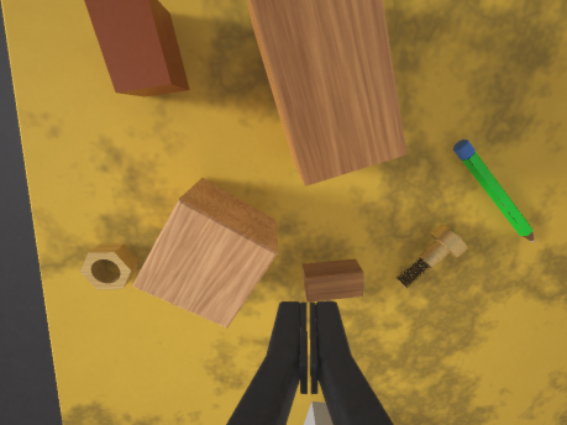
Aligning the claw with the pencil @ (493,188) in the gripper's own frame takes 12.0 centimeters right and 2.1 centimeters up.
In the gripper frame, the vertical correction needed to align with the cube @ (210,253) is 0.6 centimeters up.
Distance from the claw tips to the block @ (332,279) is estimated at 8.2 centimeters.
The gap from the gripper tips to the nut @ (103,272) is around 15.3 centimeters.
